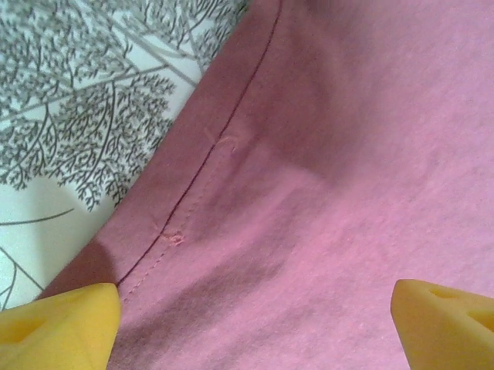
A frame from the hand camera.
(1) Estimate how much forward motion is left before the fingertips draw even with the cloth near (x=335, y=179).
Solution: 2.0in
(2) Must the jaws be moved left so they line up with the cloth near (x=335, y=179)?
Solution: no
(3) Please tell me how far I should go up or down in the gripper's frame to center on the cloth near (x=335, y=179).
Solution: up 0.7in
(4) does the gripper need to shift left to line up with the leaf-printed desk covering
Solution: yes
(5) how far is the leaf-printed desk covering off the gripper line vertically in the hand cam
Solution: up 2.5in
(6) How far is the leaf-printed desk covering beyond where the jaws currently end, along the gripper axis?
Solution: 1.0in
